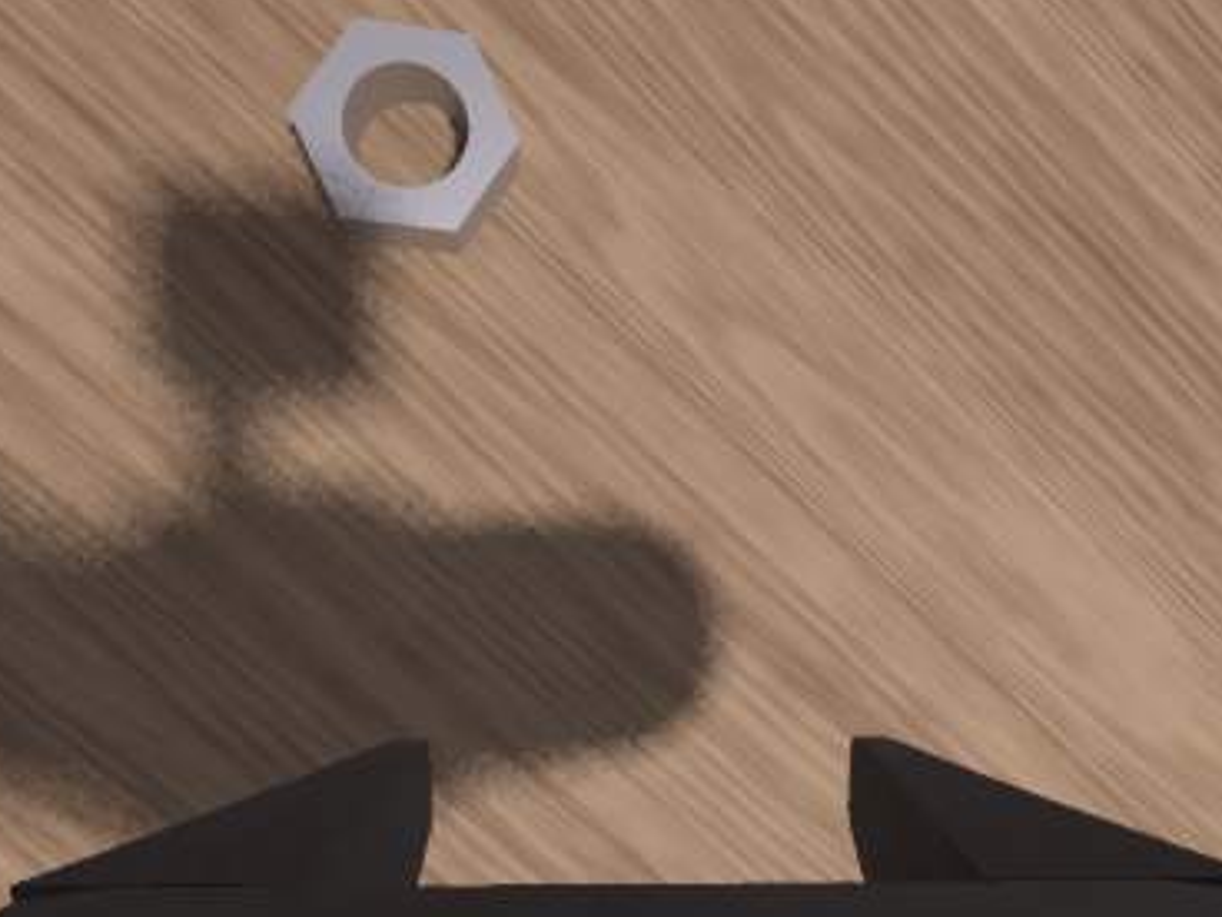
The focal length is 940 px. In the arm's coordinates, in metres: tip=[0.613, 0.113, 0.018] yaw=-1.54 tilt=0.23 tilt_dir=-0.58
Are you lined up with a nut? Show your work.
Nut: pixel (380, 84)
Where the gripper would land: (594, 668)
Gap right in the picture ≈ -0.043 m
Gap up in the picture ≈ 0.123 m
Picture right, in the arm's axes = (cos(yaw), sin(yaw)) = (cos(-1.54), sin(-1.54)) = (0.031, -1.000)
Picture up, in the arm's axes = (-sin(yaw), cos(yaw)) = (1.000, 0.031)
Move = gap right × picture right + gap up × picture up = -0.043 × (0.031, -1.000) + 0.123 × (1.000, 0.031) = (0.122, 0.047) m
New position = tip + move = (0.613, 0.113) + (0.122, 0.047) = (0.735, 0.160) m
Distance to move = √(0.122² + 0.047²) = 0.131 m
Lined up (within 0.02 m)? 0.131 ≥ 0.02, so no
